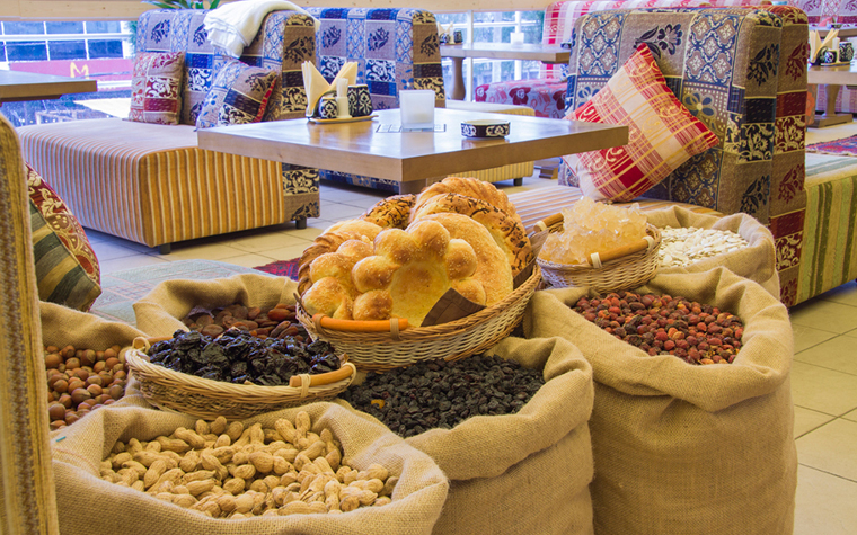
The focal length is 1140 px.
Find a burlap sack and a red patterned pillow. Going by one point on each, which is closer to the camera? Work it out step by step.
Burlap sack: at (206, 296), depth ≈ 239.5 cm
Red patterned pillow: at (645, 133), depth ≈ 345.5 cm
Depths: 239.5 < 345.5
Answer: burlap sack
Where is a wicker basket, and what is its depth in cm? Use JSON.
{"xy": [433, 336], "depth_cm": 205.0}
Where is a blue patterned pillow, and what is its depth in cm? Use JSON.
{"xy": [237, 96], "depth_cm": 463.1}
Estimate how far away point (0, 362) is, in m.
1.380
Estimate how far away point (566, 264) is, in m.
2.446
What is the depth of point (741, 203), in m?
3.403
